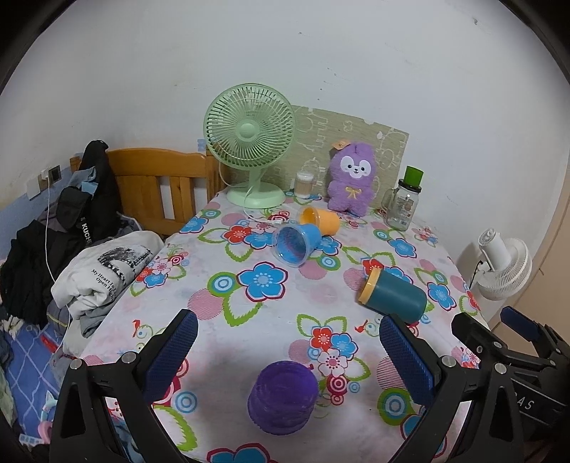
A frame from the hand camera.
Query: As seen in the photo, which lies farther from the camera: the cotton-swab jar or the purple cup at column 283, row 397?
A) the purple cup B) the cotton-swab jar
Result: B
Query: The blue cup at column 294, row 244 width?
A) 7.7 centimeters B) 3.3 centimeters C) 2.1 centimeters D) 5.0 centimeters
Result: A
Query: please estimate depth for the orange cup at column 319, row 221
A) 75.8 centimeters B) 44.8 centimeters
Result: B
